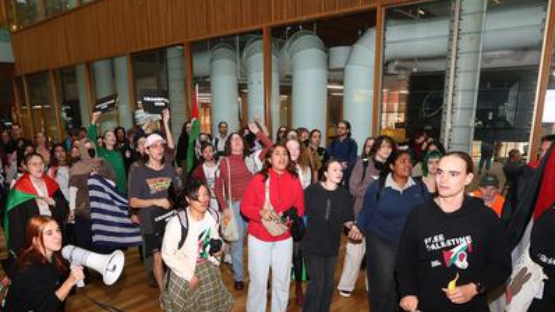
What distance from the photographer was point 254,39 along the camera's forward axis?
7846mm

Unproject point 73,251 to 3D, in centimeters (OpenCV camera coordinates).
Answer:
(-118, 55, 202)

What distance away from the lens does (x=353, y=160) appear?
20.7ft

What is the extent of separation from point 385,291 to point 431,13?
14.8 feet

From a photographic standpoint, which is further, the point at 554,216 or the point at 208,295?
the point at 208,295

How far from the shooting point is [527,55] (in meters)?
5.37

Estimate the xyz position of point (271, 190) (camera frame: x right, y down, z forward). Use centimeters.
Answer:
(-7, 31, 324)

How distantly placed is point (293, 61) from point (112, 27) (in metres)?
5.67

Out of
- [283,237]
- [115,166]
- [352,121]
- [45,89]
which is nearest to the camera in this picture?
[283,237]

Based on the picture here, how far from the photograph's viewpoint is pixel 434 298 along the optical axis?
217cm

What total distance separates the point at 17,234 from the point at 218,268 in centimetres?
200

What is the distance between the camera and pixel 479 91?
570 cm

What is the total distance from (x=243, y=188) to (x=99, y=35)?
860cm

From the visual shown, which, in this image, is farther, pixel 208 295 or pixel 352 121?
pixel 352 121

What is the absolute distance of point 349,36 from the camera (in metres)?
6.90

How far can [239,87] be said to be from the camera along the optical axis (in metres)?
8.32

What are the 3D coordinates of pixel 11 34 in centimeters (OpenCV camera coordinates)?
(-973, -443, 1311)

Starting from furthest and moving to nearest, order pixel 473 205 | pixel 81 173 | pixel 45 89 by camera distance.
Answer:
pixel 45 89 > pixel 81 173 > pixel 473 205

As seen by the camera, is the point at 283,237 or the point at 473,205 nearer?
the point at 473,205

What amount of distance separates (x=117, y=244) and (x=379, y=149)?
121 inches

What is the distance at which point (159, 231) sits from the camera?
12.5 feet

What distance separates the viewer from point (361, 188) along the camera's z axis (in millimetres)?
4475

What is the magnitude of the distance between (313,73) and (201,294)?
5.42 meters
